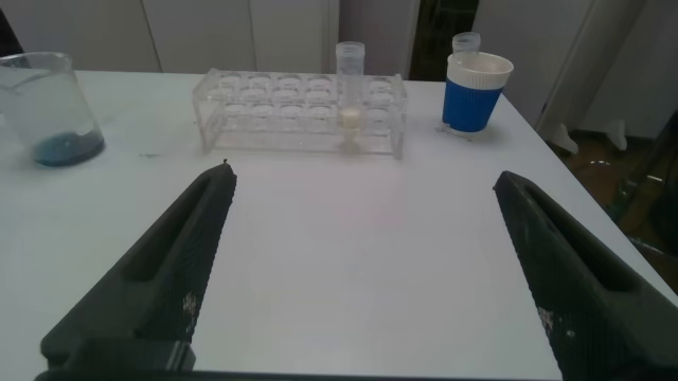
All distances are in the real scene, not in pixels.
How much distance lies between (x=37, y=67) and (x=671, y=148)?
52.26 inches

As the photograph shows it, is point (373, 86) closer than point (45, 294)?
No

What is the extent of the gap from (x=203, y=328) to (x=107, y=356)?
0.668 feet

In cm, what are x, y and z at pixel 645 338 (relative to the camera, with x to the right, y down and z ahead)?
(5.8, 2.7, 6.4)

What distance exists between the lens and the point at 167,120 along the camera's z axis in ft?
1.541

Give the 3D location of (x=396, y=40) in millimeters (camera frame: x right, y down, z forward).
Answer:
(205, -524, 1167)

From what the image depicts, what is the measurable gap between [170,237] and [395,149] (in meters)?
0.347

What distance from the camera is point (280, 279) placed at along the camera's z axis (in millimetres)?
277

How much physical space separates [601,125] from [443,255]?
6.643ft

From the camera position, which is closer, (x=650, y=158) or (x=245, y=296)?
(x=245, y=296)

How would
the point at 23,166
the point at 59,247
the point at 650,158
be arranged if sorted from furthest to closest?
the point at 650,158 → the point at 23,166 → the point at 59,247

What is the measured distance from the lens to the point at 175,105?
0.503 m

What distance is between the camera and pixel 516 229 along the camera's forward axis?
107 mm

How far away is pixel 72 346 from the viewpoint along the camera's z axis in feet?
0.201

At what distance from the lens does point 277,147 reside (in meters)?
0.419

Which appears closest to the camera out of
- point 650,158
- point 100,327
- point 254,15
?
point 100,327

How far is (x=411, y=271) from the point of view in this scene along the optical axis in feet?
0.939

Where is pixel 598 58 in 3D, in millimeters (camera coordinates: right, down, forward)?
(1151, -599, 1498)

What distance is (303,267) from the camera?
28.7 cm

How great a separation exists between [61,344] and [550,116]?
186.0cm

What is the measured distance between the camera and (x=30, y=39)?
1142mm

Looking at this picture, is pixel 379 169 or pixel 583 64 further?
pixel 583 64

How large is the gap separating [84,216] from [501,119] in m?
0.525
